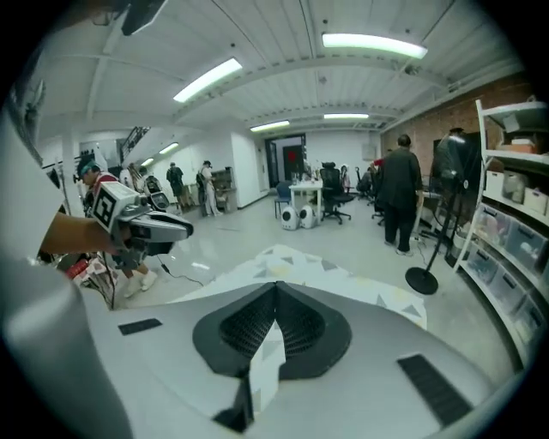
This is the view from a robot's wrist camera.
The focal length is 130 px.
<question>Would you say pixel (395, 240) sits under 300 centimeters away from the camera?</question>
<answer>Yes</answer>
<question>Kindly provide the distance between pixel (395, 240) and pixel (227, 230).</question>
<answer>305.4 centimeters</answer>
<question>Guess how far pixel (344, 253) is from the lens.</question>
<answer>158.0 centimeters</answer>
